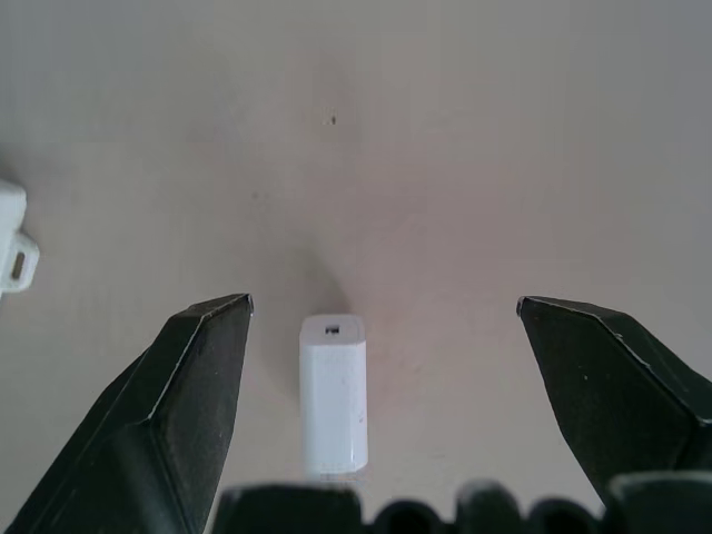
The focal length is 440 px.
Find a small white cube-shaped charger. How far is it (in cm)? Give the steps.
Position in the image: (333, 392)
Endpoints: (331, 315), (335, 476)
Size in pixels = √((335 - 331)² + (476 - 315)²) = 161 px
Physical size ≈ 4.9 cm
Distance = focal length · physical size / size in pixels = 440 · 4.9 / 161 = 13.4 cm
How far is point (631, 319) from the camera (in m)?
0.076
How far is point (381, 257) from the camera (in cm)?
15.6
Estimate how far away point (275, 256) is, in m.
0.153
